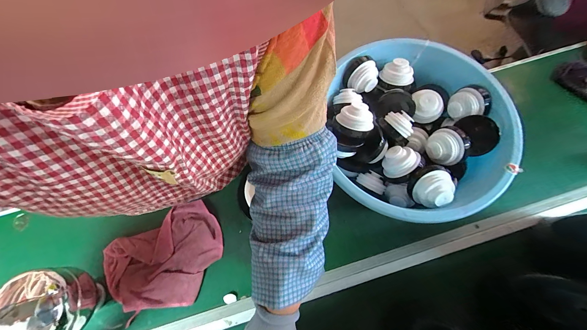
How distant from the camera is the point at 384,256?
1.703ft

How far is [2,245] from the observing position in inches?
21.45

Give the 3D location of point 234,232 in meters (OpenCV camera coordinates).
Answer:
(-0.127, 0.146, 0.542)

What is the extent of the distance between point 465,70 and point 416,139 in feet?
0.631

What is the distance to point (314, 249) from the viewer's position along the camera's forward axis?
33.5 centimetres

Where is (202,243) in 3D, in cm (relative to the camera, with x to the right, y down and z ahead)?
(-18.9, 16.3, 52.1)

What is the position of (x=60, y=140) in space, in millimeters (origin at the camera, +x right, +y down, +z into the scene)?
(-180, -19, 194)

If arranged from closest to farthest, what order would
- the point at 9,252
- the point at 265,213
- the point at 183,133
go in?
the point at 183,133
the point at 265,213
the point at 9,252

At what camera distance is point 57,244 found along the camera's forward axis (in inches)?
23.31

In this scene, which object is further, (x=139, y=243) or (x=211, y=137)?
(x=139, y=243)

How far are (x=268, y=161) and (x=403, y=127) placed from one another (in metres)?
0.308

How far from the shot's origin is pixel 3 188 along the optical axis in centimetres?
19.9

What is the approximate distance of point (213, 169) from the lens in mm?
292

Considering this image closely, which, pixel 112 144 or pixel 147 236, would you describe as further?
pixel 147 236

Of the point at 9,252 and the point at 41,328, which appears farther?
the point at 9,252

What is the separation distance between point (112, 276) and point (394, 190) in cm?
59.9

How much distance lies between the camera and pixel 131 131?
0.582 ft

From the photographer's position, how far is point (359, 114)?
0.460m

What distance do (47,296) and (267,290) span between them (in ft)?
1.250

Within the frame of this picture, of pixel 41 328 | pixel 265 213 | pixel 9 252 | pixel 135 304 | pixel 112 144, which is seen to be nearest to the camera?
pixel 112 144

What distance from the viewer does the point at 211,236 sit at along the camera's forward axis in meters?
0.529

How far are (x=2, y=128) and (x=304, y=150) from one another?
24.4cm

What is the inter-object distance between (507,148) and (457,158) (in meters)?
0.115
